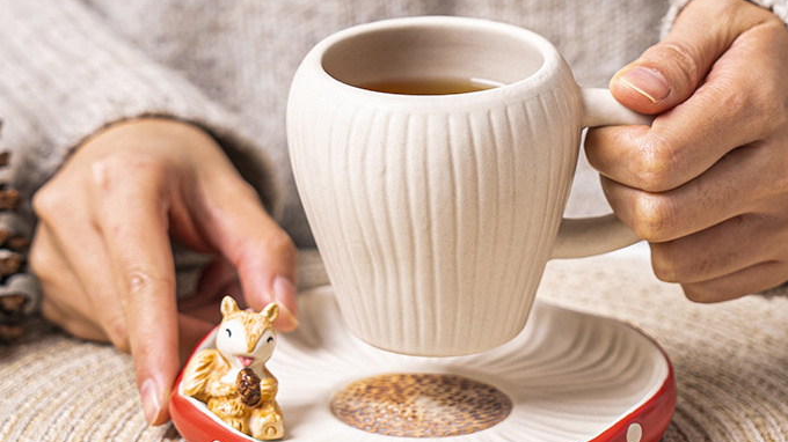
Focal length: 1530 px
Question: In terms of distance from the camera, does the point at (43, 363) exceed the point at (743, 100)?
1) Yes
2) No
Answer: 1) Yes

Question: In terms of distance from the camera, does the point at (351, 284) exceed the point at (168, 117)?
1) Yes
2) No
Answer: 2) No

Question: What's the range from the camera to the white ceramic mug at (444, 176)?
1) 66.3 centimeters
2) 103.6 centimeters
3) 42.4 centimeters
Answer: 3) 42.4 centimeters

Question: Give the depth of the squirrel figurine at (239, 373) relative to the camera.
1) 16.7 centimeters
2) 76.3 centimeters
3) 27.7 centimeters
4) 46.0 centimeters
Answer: 4) 46.0 centimeters

